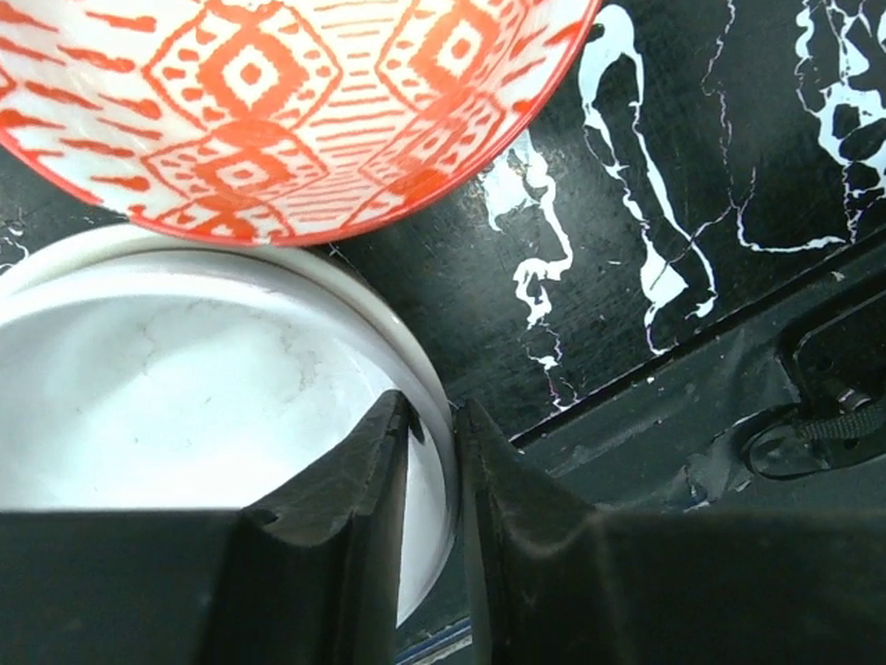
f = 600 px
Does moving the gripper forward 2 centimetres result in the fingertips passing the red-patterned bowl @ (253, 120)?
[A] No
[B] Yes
[A]
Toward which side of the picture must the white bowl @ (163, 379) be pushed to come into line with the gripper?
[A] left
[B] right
[B]
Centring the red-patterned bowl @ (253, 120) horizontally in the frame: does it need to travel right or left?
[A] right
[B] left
[A]
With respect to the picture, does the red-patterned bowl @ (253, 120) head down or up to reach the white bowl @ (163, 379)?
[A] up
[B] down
[B]
